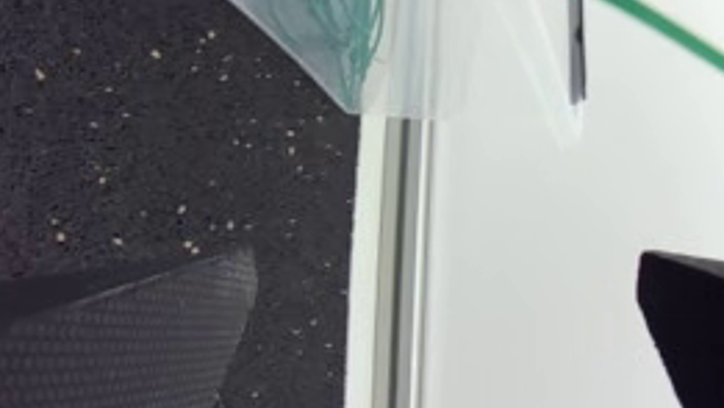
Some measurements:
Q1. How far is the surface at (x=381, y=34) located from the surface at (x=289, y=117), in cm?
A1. Somewhere around 10.0 cm.

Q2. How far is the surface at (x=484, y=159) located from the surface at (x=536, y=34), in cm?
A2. Somewhere around 32.0 cm.

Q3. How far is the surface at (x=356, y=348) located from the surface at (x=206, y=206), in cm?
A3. Somewhere around 24.2 cm.

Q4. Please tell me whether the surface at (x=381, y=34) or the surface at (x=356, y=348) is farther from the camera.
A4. The surface at (x=356, y=348) is the farther one.

